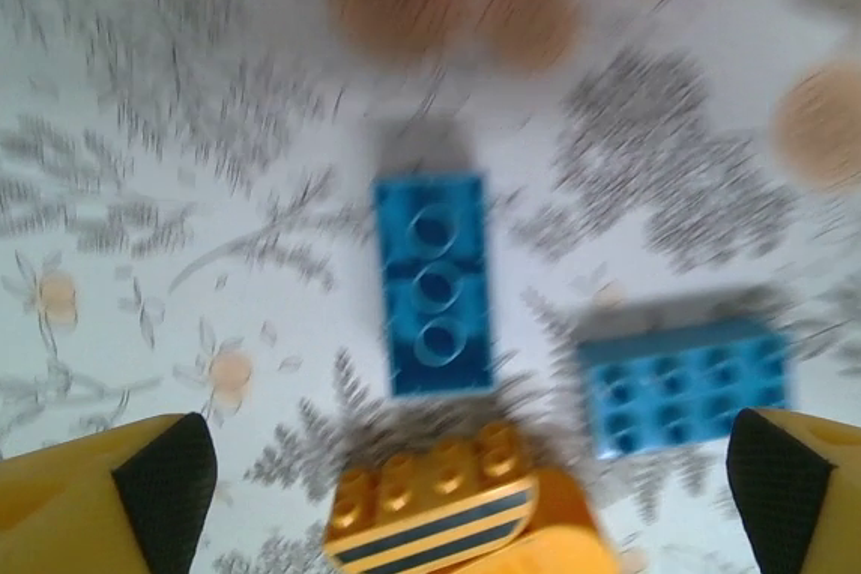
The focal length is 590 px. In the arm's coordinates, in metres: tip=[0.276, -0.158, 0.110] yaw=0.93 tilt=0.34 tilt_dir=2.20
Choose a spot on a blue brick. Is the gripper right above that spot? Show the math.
Blue brick: pixel (435, 284)
Where the gripper would land: (441, 315)
Offset right in the picture ≈ -0.002 m
Offset up in the picture ≈ 0.009 m
Picture right, in the arm's axes = (cos(yaw), sin(yaw)) = (cos(0.93), sin(0.93)) = (0.598, 0.802)
Picture up, in the arm's axes = (-sin(yaw), cos(yaw)) = (-0.802, 0.598)
Move = offset right × picture right + offset up × picture up = -0.002 × (0.598, 0.802) + 0.009 × (-0.802, 0.598) = (-0.008, 0.004) m
New position = tip + move = (0.276, -0.158) + (-0.008, 0.004) = (0.268, -0.154) m
Length of the move = √((-0.008)² + 0.004²) = 0.009 m
Lined up (within 0.02 m)? 0.009 < 0.02, so yes
